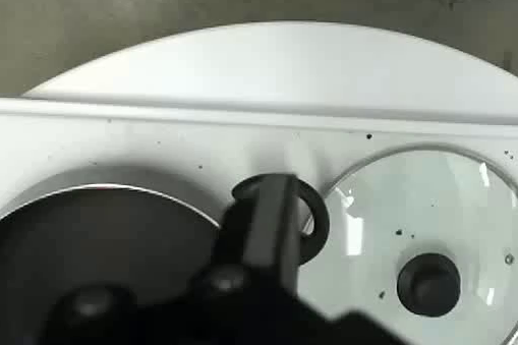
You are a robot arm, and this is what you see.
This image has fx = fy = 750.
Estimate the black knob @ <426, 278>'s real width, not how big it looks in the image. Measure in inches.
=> ~2.3in
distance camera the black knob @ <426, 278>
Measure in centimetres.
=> ~68.5cm
